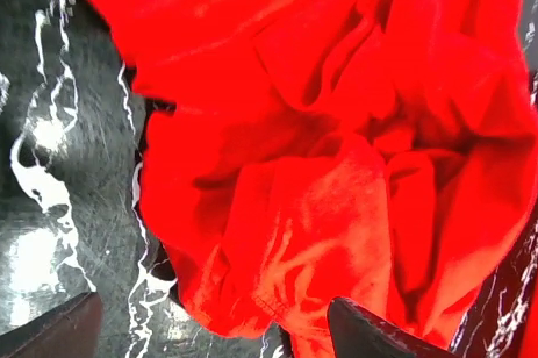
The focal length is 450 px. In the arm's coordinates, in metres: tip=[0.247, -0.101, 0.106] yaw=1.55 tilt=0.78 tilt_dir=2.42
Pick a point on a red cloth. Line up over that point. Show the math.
Red cloth: at (349, 149)
Going straight down, the gripper lands at: (116, 239)
Offset right in the image ~ 0.089 m
Offset up in the image ~ 0.046 m
Image right, in the arm's axes = (cos(yaw), sin(yaw)) = (cos(1.55), sin(1.55)) = (0.021, 1.000)
Image up, in the arm's axes = (-sin(yaw), cos(yaw)) = (-1.000, 0.021)
Move = offset right * image right + offset up * image up = 0.089 * (0.021, 1.000) + 0.046 * (-1.000, 0.021) = (-0.044, 0.090) m
Goal = tip + move = (0.247, -0.101) + (-0.044, 0.090) = (0.203, -0.011) m
Length of the move = sqrt((-0.044)**2 + 0.090**2) = 0.100 m
Already lined up (within 0.02 m)? 0.100 >= 0.02, so no
